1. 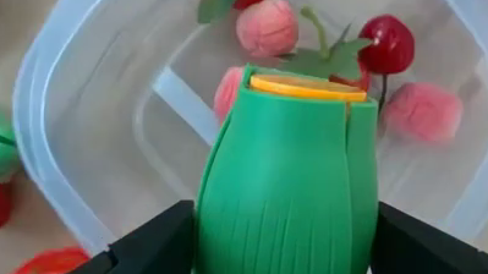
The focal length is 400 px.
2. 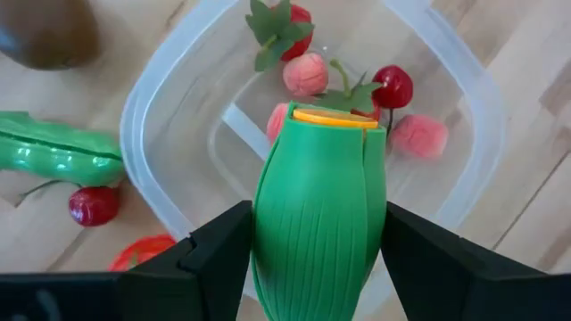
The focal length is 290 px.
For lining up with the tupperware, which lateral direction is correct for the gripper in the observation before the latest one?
Left
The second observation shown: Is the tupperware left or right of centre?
Left
